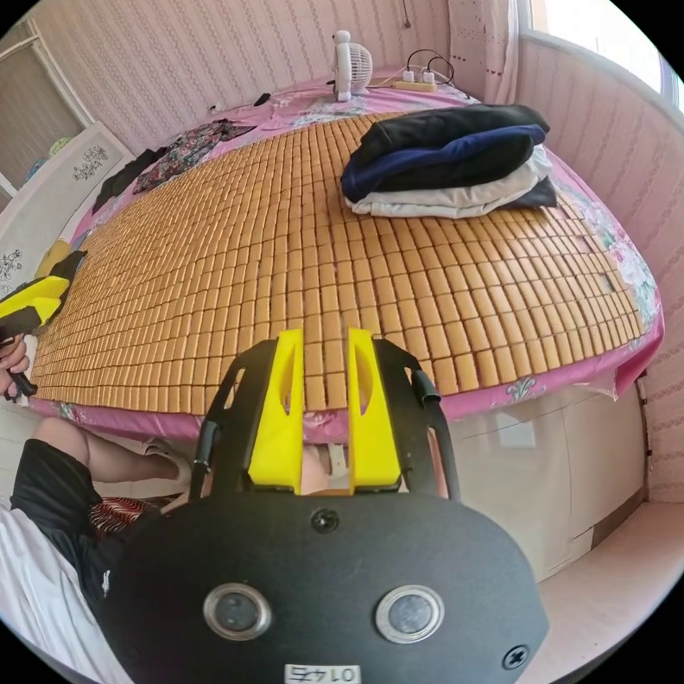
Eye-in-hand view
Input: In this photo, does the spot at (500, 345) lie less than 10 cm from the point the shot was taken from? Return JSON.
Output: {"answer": false}
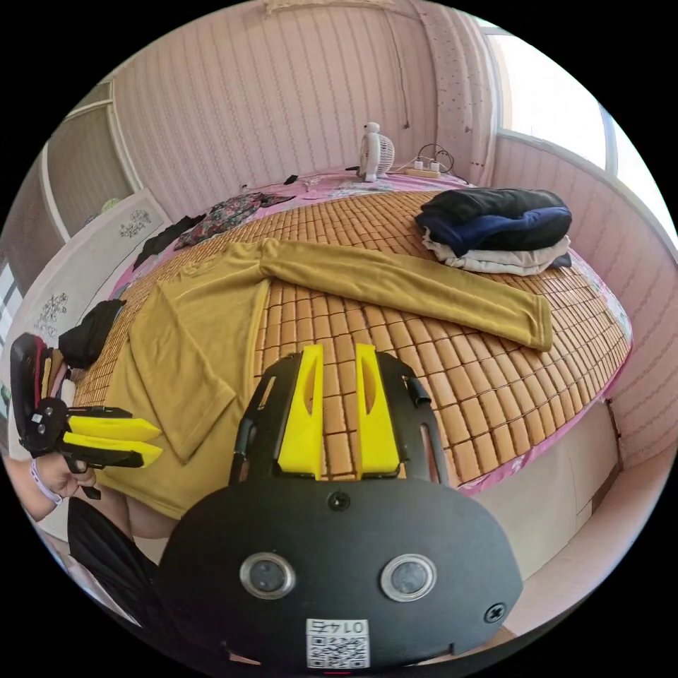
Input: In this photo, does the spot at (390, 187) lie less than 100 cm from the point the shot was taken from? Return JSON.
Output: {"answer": true}
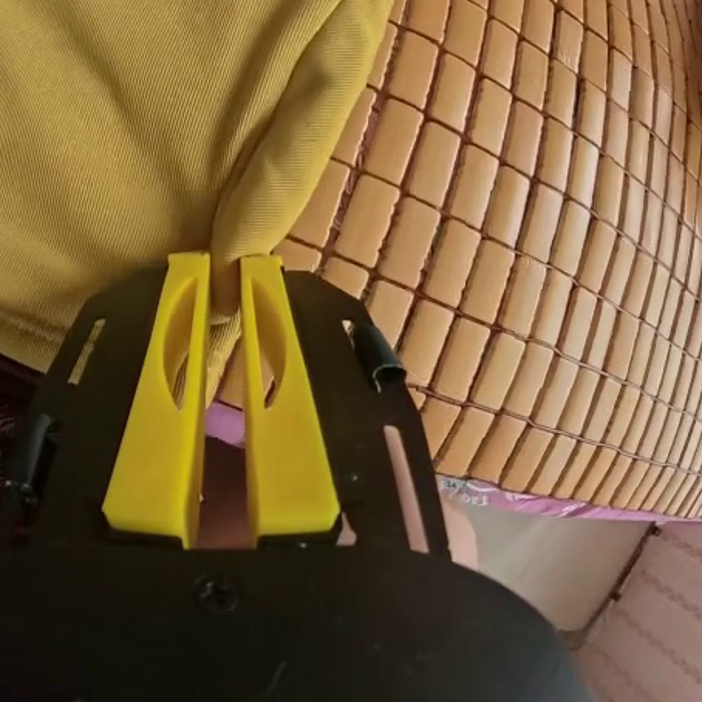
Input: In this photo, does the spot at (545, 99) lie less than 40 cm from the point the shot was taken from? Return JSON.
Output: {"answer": true}
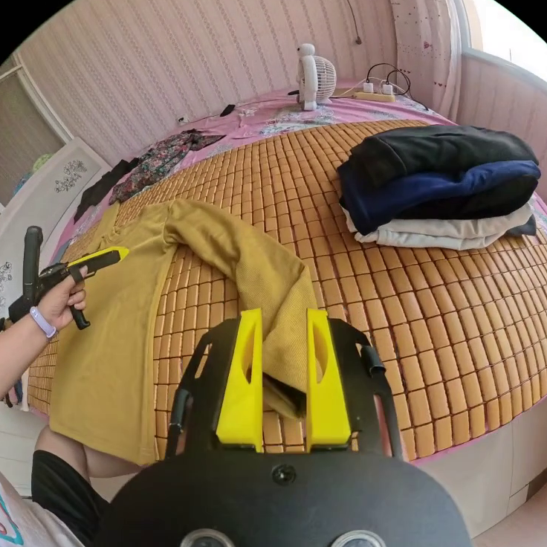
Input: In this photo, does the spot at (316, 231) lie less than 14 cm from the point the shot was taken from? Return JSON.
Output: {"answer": false}
